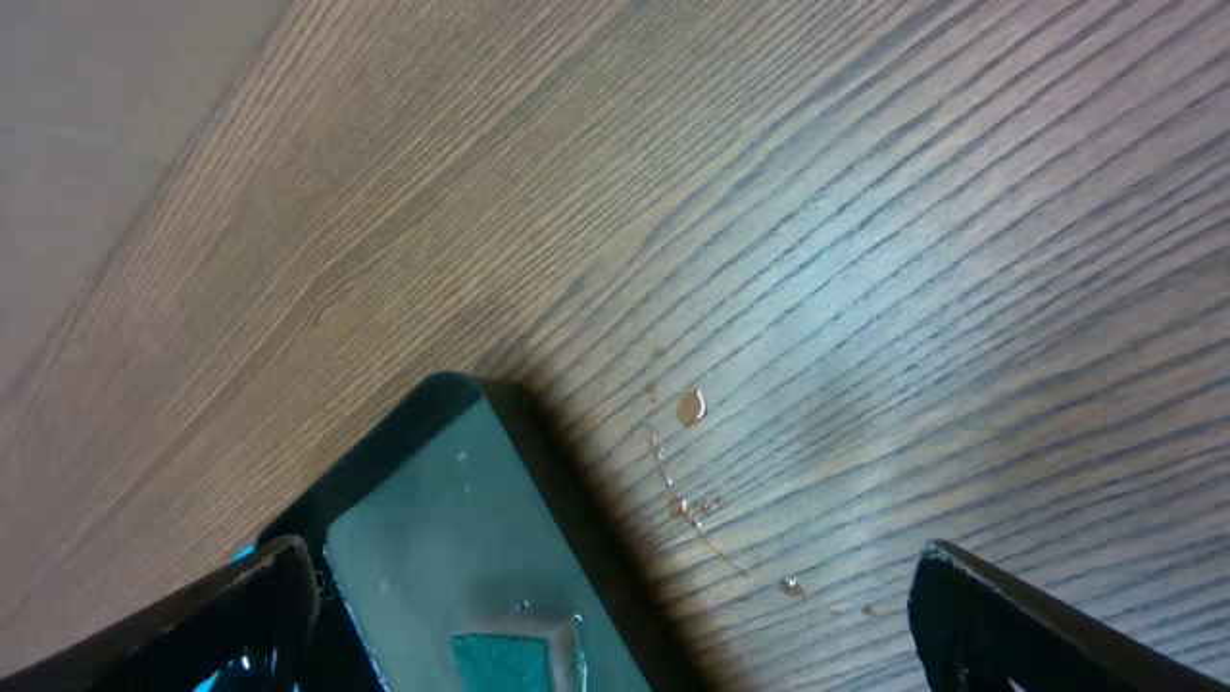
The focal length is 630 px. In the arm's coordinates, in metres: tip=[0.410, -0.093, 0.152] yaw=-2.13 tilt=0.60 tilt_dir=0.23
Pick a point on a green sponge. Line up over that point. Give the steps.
Green sponge: pixel (519, 654)
Where the gripper would land: (794, 429)
Error right in the picture: about -0.107 m
Error up in the picture: about -0.099 m
Picture right, in the arm's axes = (cos(yaw), sin(yaw)) = (cos(-2.13), sin(-2.13)) = (-0.531, -0.848)
Picture up, in the arm's axes = (-sin(yaw), cos(yaw)) = (0.848, -0.531)
Move = error right * picture right + error up * picture up = -0.107 * (-0.531, -0.848) + (-0.099) * (0.848, -0.531) = (-0.027, 0.143) m
Goal = tip + move = (0.410, -0.093) + (-0.027, 0.143) = (0.383, 0.050) m
Distance to move = sqrt((-0.027)^2 + 0.143^2) = 0.146 m
Lined up before moving (within 0.02 m)? 0.146 >= 0.02, so no
